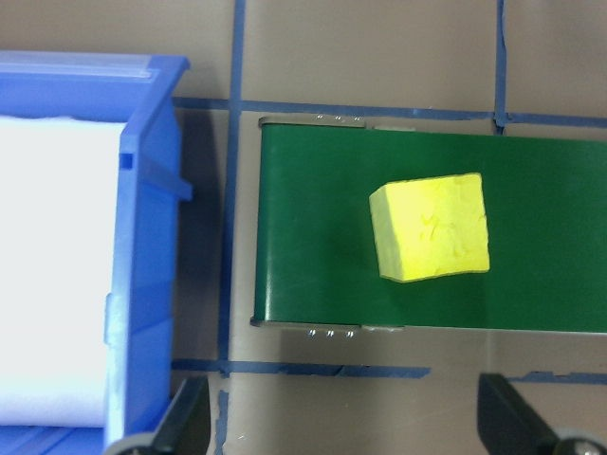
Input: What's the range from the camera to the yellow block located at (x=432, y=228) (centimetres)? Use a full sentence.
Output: In camera coordinates, the yellow block located at (x=432, y=228) has a depth of 28.2 centimetres.
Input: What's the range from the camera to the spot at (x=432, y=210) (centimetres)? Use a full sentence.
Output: In camera coordinates, the spot at (x=432, y=210) has a depth of 28.3 centimetres.
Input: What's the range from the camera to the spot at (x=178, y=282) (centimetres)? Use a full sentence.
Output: In camera coordinates, the spot at (x=178, y=282) has a depth of 39.2 centimetres.
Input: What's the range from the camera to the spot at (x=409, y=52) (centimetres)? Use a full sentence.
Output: In camera coordinates, the spot at (x=409, y=52) has a depth of 40.6 centimetres.
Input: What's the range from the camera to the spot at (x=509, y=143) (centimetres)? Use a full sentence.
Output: In camera coordinates, the spot at (x=509, y=143) has a depth of 33.2 centimetres.
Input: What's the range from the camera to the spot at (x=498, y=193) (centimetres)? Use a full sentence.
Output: In camera coordinates, the spot at (x=498, y=193) has a depth of 33.1 centimetres.
